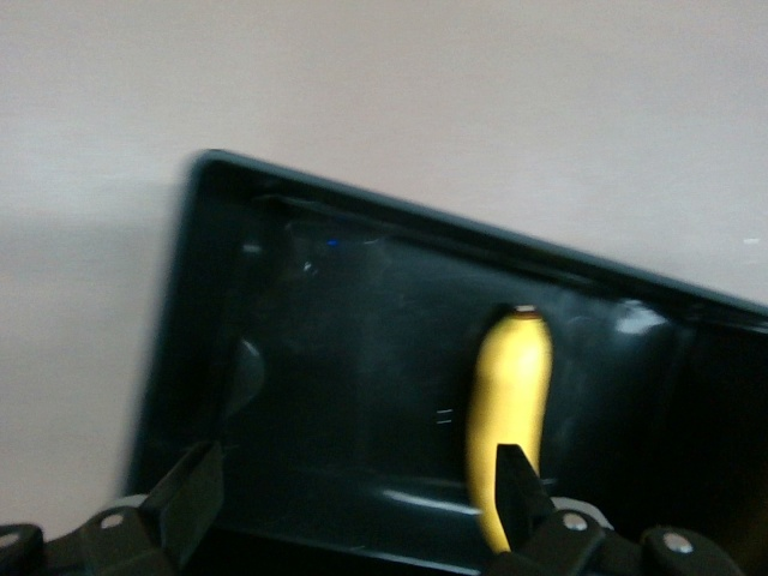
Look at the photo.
Prompt: how far away is the banana from the camera in this shot
Response: roughly 10.7 inches

Prompt: To grab the banana, do I steer left or right?
Response: right

